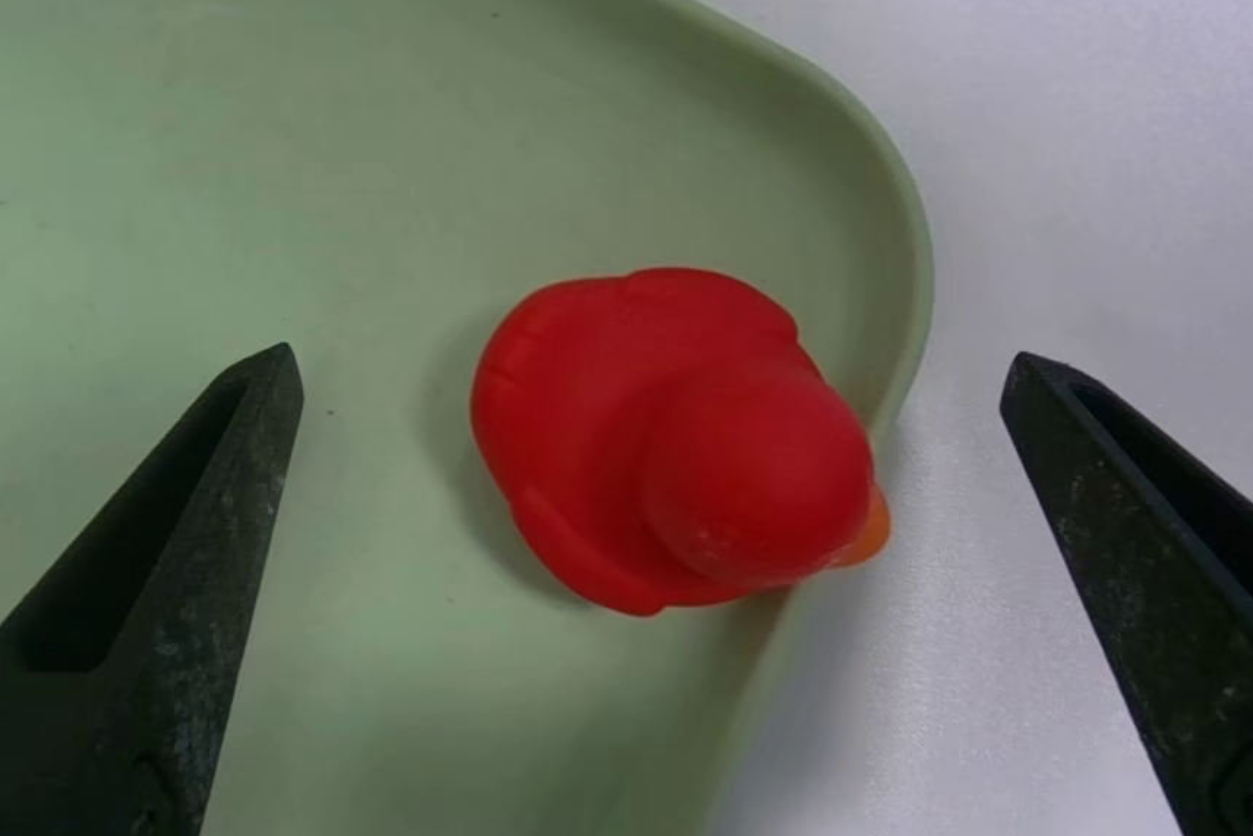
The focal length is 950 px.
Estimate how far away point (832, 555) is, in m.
0.107
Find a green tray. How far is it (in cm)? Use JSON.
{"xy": [13, 173], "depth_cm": 13.7}
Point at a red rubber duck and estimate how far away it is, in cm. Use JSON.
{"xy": [674, 438], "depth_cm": 10.9}
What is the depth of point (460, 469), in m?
0.139
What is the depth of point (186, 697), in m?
0.083
